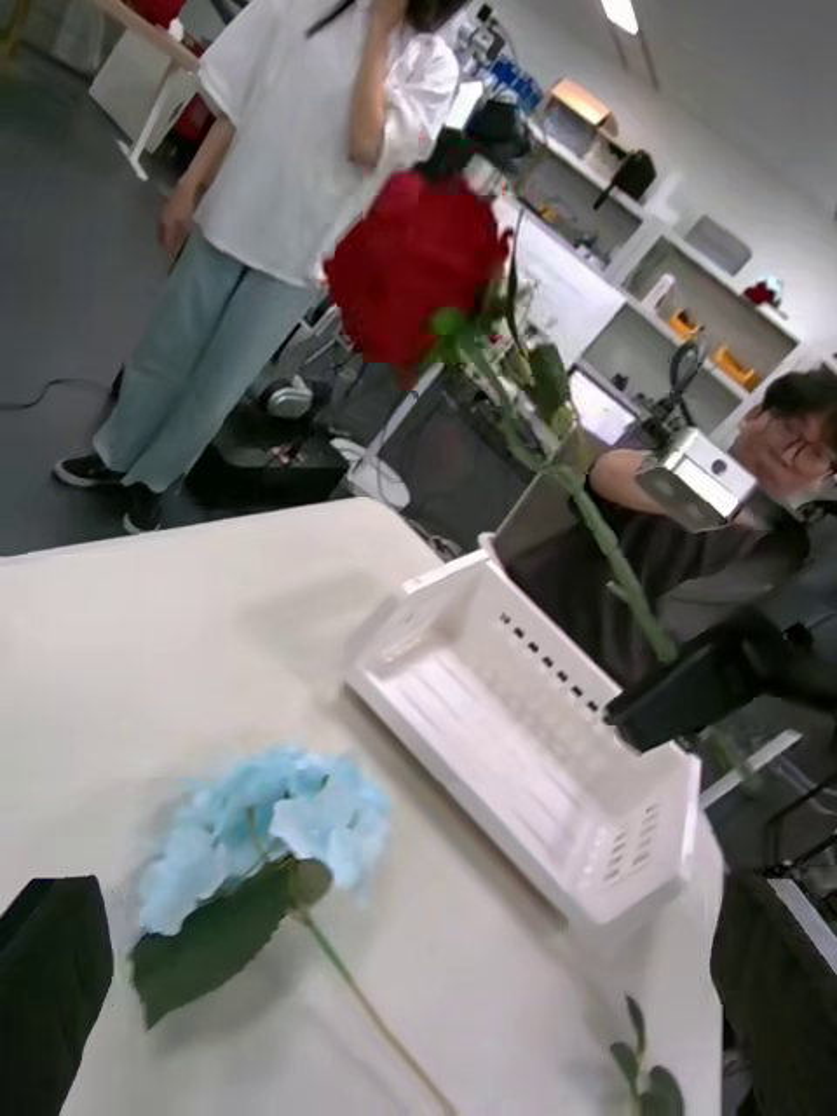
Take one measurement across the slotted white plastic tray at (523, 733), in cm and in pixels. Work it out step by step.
Physical size ≈ 35.7 cm
Edge pixels: (393, 601), (678, 886)
Size in the image = √((678 − 393)² + (886 − 601)²) = 403 px
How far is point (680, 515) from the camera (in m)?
0.315
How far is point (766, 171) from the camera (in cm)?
442.5
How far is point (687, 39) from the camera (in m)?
3.997
